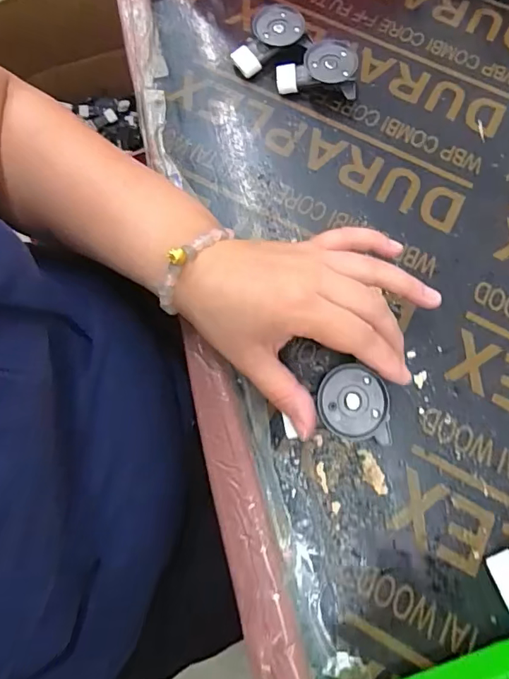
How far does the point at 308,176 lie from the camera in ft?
1.178

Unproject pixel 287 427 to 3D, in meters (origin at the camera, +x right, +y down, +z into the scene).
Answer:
(0.024, 0.051, 0.326)

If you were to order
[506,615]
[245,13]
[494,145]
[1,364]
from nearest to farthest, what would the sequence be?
1. [1,364]
2. [506,615]
3. [494,145]
4. [245,13]

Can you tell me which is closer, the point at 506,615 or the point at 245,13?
the point at 506,615

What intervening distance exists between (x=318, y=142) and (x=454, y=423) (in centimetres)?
23.3

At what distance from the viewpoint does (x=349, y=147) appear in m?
0.358

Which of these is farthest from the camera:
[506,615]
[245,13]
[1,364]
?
[245,13]

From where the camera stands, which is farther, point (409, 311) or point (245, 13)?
point (245, 13)

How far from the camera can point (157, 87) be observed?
1.238ft

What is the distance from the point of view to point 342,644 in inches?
12.37

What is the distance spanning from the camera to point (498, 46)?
0.361 meters

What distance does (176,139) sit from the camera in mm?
373

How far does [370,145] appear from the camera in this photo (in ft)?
1.173

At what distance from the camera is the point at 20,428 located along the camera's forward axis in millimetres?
247

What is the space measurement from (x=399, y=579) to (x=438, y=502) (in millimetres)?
49

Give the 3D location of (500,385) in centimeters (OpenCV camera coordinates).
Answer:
(17.0, 2.8, 32.5)

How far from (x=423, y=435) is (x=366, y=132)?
23.5cm

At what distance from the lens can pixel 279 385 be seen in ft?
0.971

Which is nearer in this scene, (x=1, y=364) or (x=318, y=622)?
(x=1, y=364)

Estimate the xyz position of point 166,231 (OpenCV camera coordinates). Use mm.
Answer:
(-56, -73, 308)

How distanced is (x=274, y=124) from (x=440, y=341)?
21.6 cm

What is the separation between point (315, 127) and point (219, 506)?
0.283 meters

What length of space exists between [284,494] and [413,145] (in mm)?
276
